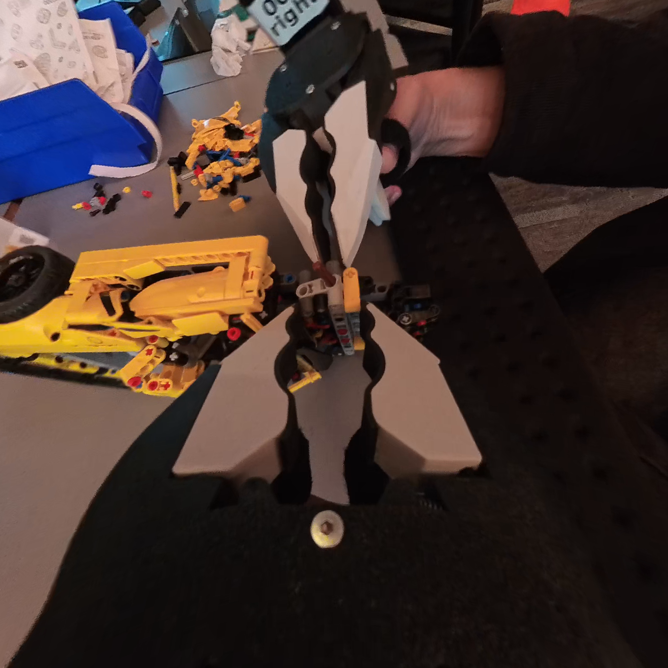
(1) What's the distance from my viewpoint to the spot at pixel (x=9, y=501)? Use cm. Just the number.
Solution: 22.7
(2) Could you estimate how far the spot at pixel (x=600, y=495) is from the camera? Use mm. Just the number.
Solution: 150
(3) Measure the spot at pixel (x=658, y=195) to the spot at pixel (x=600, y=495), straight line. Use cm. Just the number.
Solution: 146.2
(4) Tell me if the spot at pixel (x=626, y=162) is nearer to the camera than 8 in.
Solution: No.
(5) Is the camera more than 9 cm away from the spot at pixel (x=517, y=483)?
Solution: No.
